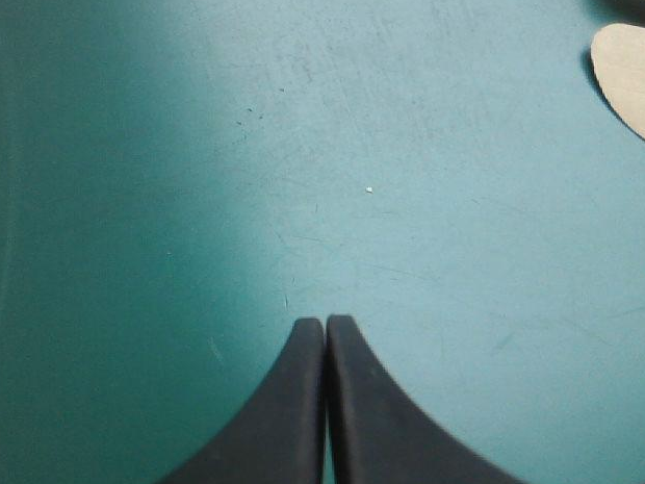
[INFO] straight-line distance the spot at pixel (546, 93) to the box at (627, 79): 6.3cm
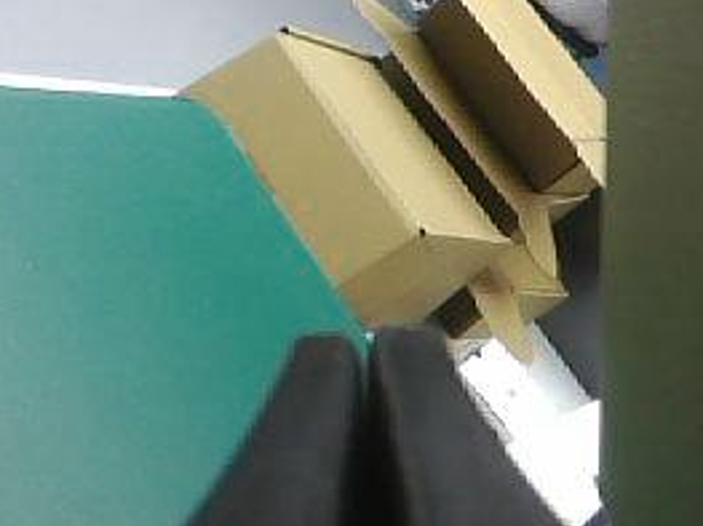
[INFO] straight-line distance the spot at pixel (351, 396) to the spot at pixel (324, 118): 139.2cm
